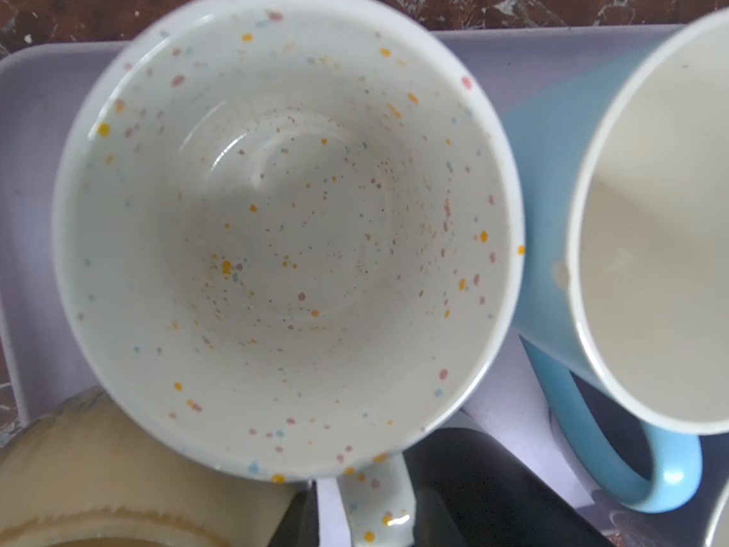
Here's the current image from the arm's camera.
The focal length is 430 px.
[request] What distance separates the surface at (x=423, y=460) from the camera? No need to be exact.
[reply] about 0.15m
[request] Am I right that the surface at (x=58, y=517) is closer to the camera than the surface at (x=680, y=246), or not? Reply YES or NO.
[reply] YES
[request] Find the depth of the surface at (x=368, y=474). No need to be exact.
[reply] about 0.10m
[request] Distance from the surface at (x=286, y=123) to the surface at (x=722, y=488)? No need to be exact.
[reply] about 0.16m
[request] Estimate, in the real 3D scene, the distance from the surface at (x=680, y=246) to the surface at (x=58, y=517). No need to be exact.
[reply] about 0.18m
[request] Estimate, in the real 3D scene, the distance from the surface at (x=318, y=425) to the surface at (x=423, y=460). No need to be exact.
[reply] about 0.07m
